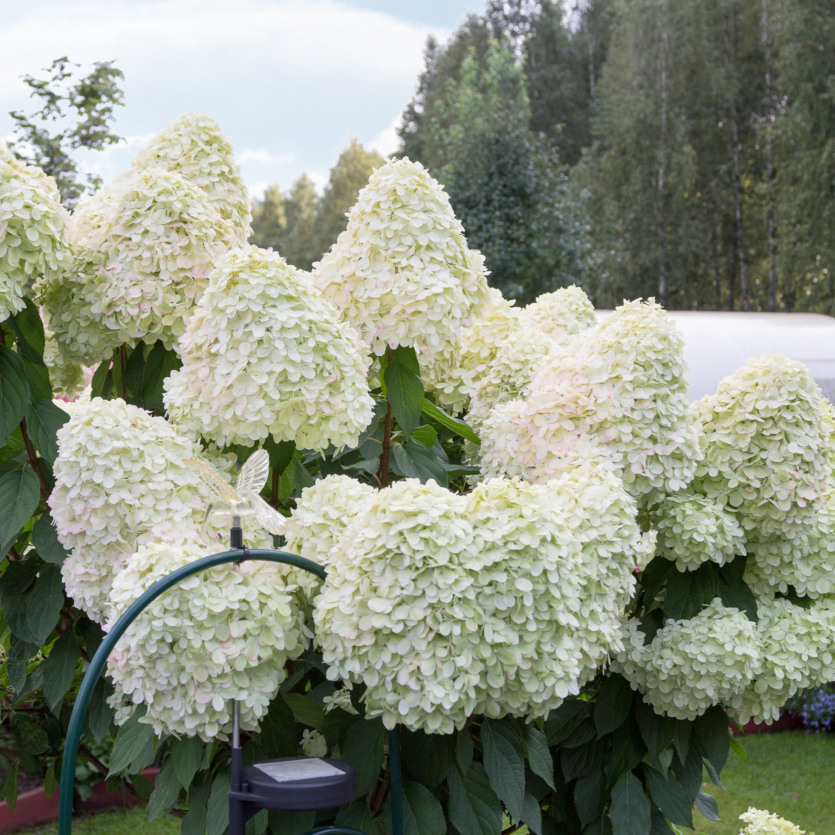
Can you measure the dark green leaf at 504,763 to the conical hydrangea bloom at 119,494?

around 16.7 inches

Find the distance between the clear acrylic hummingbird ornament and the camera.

around 46.9 inches

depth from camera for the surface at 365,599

around 43.7 inches

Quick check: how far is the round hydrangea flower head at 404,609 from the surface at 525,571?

around 4.1 inches

